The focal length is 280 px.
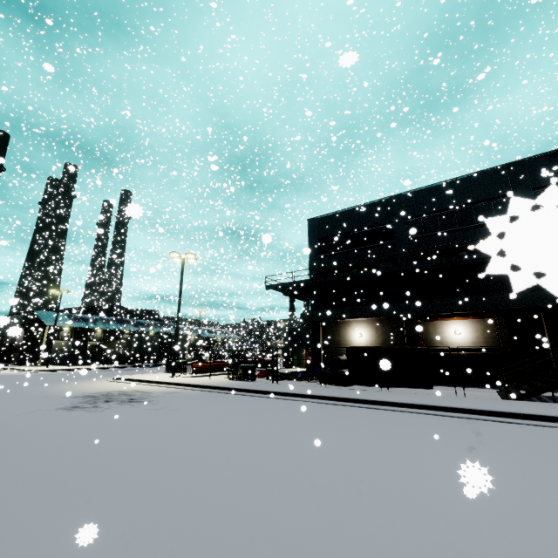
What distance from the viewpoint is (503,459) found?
5.73 meters

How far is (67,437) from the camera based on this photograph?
290 inches

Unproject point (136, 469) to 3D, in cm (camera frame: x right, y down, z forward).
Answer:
(-271, 362, 530)

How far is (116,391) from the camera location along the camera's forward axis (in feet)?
51.5

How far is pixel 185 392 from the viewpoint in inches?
601

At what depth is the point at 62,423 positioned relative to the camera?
880 cm

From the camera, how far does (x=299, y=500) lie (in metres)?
4.16

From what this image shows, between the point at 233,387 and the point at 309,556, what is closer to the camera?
the point at 309,556

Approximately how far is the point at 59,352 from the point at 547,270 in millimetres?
56873

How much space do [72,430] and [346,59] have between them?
1063 centimetres

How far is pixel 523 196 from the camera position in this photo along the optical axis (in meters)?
19.1

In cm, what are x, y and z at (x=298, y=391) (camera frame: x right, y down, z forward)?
(94, 539, 1333)

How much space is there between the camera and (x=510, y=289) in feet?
61.1

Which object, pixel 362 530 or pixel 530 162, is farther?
pixel 530 162

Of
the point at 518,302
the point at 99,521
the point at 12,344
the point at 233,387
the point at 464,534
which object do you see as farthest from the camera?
the point at 12,344

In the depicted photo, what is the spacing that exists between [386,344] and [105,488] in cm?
2095

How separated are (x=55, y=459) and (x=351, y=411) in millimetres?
8821

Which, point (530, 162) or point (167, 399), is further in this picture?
point (530, 162)

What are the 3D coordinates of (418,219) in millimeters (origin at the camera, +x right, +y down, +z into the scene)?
(11442, -4883, 22812)

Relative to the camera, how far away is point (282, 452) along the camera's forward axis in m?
6.24

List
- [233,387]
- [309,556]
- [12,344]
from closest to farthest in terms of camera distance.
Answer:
[309,556] < [233,387] < [12,344]

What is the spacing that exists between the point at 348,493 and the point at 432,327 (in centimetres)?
1919

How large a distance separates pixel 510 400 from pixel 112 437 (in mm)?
14112
